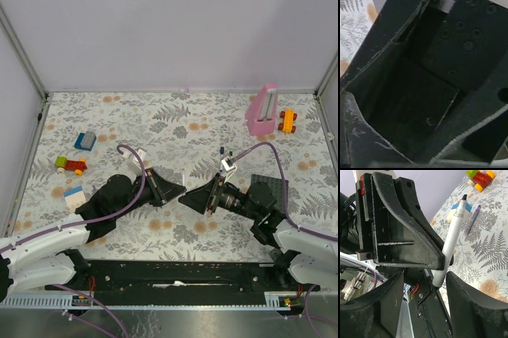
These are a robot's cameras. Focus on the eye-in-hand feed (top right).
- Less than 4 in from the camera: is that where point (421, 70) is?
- No.
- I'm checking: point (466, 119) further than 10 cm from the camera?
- Yes.
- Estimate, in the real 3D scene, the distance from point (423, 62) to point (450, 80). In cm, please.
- Roughly 1.8 cm in a straight line.
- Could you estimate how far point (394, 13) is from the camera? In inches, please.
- Close to 7.6 in.
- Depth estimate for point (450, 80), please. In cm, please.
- Somewhere near 20.6 cm.
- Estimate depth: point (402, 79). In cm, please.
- It's about 21.1 cm away.
